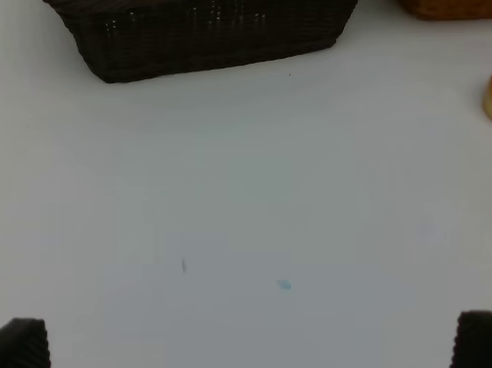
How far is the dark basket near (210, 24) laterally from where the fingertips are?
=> left: 2.1 centimeters
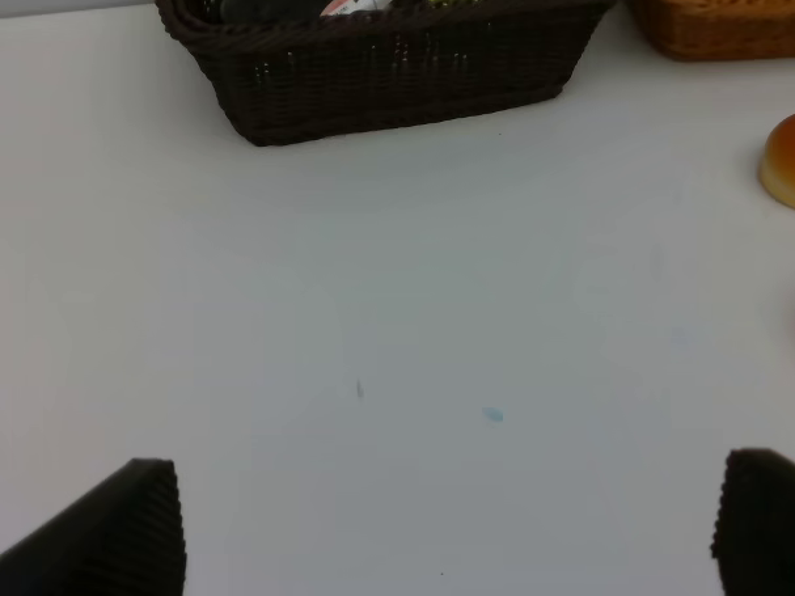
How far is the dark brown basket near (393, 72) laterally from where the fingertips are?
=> left: 2.2 centimeters
